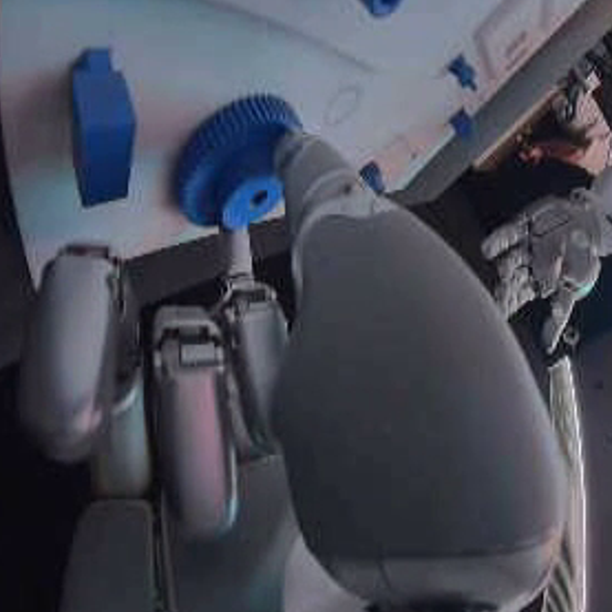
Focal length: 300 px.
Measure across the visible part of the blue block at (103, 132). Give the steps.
Actual span ≈ 3.1 cm
Opposite edges: (103, 49), (103, 202)
Span in the image = 202 − 49 = 153 px
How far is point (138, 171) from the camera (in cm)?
9.8
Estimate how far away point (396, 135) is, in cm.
22.4
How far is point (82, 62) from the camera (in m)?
0.055
